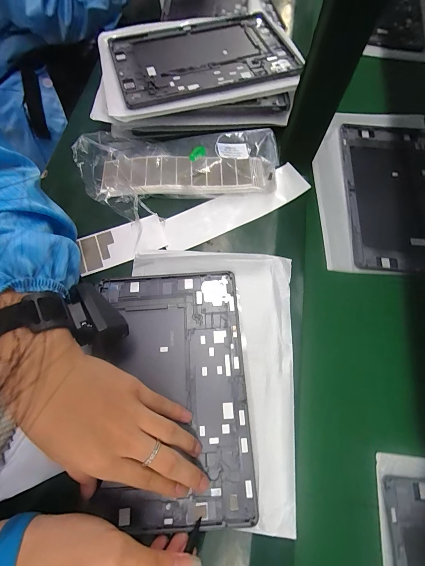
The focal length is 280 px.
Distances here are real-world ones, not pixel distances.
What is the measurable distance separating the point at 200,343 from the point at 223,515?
0.162m

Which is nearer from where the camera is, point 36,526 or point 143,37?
point 36,526

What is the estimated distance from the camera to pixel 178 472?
9.64 inches

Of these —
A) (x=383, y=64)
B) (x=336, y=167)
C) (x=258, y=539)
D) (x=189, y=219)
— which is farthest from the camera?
(x=383, y=64)

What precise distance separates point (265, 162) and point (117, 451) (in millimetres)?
348

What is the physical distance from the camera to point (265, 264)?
1.150ft

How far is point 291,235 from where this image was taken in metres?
0.411

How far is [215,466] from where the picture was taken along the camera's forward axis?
0.277 metres

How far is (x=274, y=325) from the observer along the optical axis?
322 mm

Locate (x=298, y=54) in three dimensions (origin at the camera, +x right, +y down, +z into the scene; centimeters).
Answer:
(12.8, -34.1, 41.7)

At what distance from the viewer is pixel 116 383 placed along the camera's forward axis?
0.802ft

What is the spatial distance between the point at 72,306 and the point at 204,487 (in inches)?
8.22

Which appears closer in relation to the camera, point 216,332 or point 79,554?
point 79,554

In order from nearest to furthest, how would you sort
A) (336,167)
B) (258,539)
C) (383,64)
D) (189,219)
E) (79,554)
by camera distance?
1. (79,554)
2. (258,539)
3. (189,219)
4. (336,167)
5. (383,64)

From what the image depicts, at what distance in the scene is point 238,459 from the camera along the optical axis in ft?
0.914

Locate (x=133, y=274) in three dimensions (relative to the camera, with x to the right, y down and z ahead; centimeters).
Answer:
(-9.8, -1.0, 34.6)

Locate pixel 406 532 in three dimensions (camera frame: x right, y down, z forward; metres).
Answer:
(0.184, 0.236, 0.266)

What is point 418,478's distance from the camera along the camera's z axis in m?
0.279

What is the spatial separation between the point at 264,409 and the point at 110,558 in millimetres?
172

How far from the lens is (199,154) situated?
14.70 inches

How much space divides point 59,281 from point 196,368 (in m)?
0.164

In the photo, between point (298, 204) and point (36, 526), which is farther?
point (298, 204)

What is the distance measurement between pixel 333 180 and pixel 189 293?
0.286 metres
